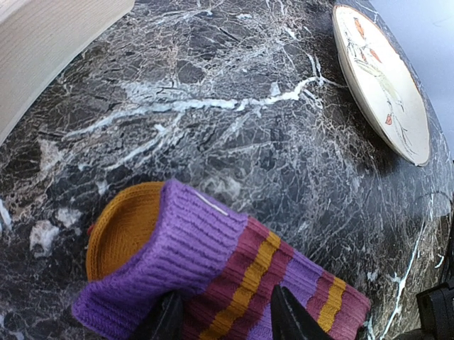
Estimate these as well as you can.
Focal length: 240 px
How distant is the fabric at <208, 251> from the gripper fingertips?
0.022 m
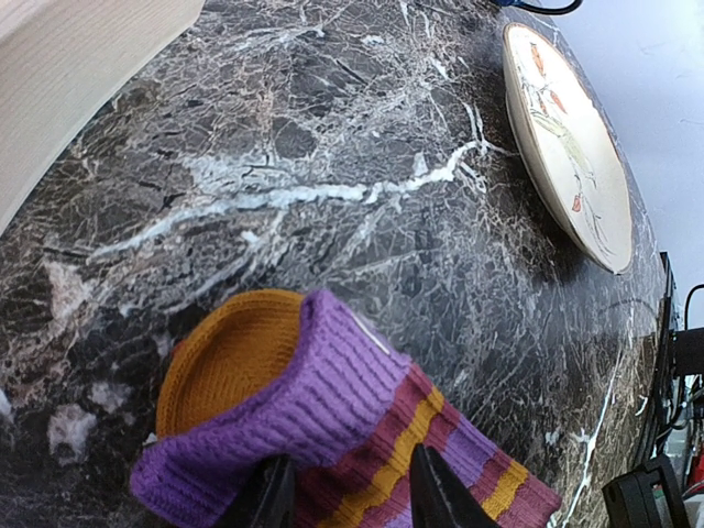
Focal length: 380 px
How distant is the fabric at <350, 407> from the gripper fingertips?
0.017 m
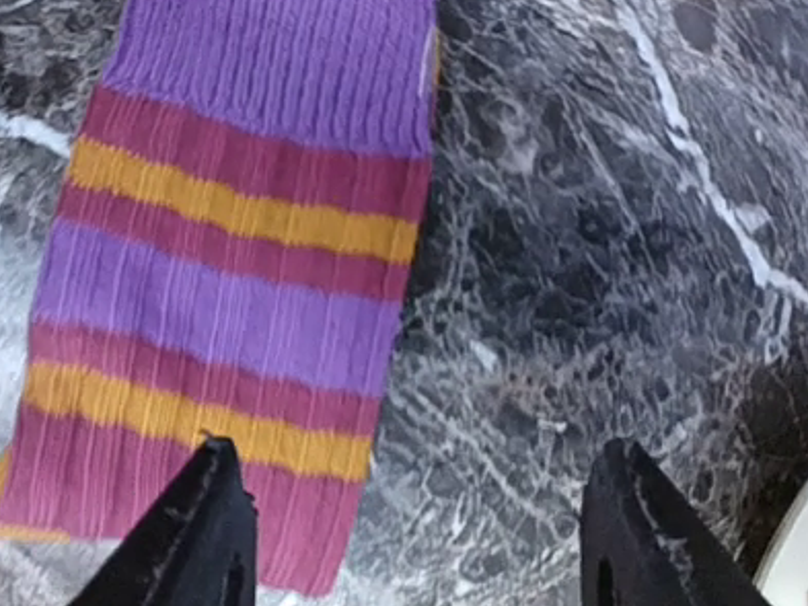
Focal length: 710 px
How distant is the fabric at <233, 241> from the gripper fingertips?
0.087 m
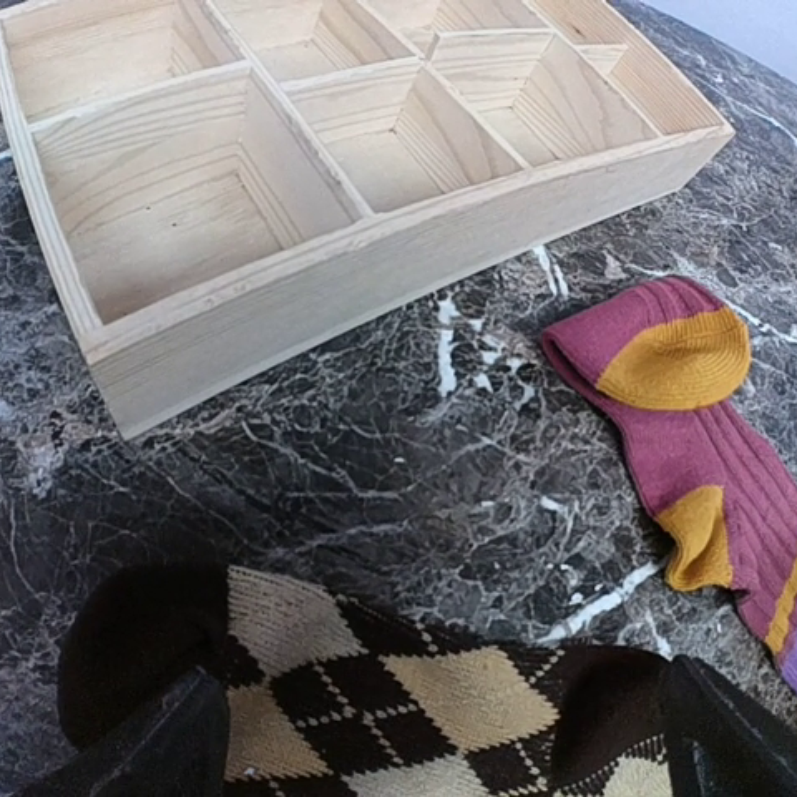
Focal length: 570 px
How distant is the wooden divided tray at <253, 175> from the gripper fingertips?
0.173 m
